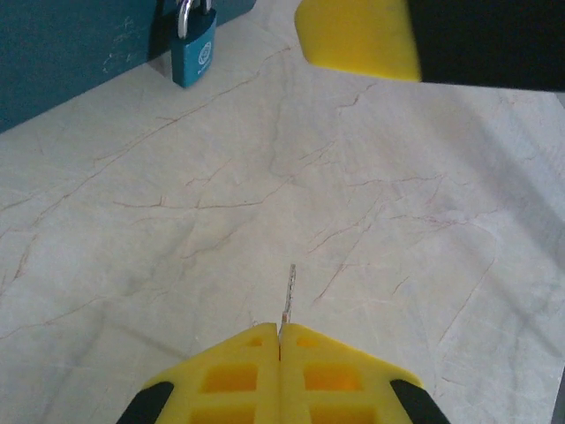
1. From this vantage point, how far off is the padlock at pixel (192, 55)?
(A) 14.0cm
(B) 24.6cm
A
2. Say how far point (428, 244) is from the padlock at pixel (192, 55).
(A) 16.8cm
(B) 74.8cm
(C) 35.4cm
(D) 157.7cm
A
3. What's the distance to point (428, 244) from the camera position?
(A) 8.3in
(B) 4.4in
A
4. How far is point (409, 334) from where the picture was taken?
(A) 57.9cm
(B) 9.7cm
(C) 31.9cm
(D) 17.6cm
D
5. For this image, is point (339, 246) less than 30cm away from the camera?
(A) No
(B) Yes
B
